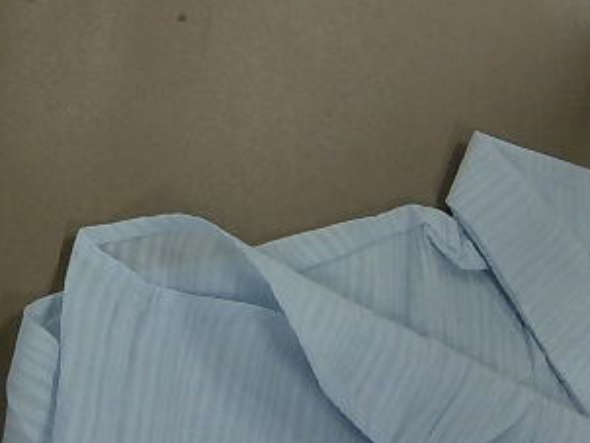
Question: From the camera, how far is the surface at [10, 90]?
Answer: It's about 30.3 centimeters away.

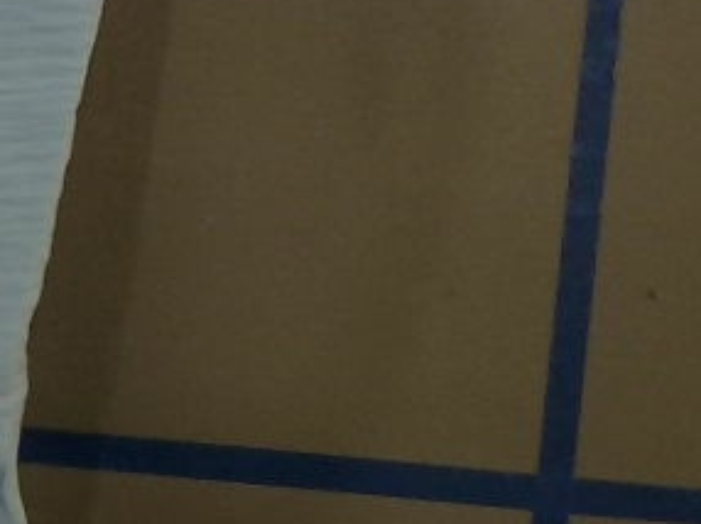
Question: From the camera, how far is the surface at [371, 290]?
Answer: It's about 30.9 centimeters away.

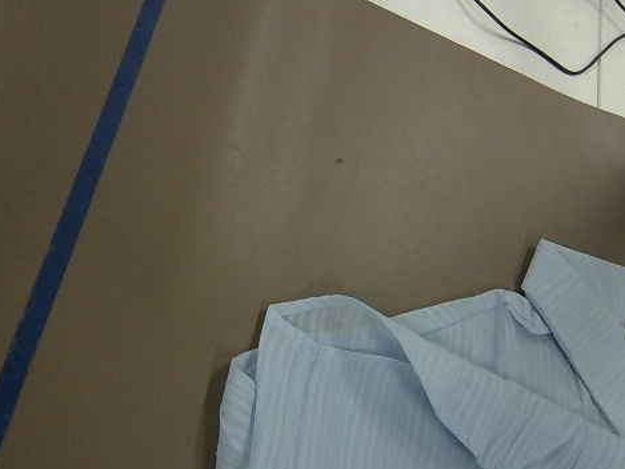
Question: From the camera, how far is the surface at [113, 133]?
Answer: It's about 30.7 centimeters away.

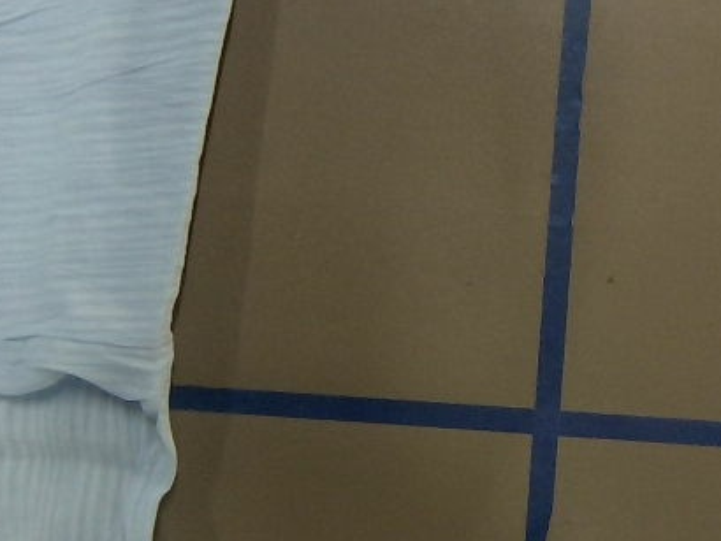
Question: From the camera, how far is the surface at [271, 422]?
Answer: It's about 31.8 centimeters away.

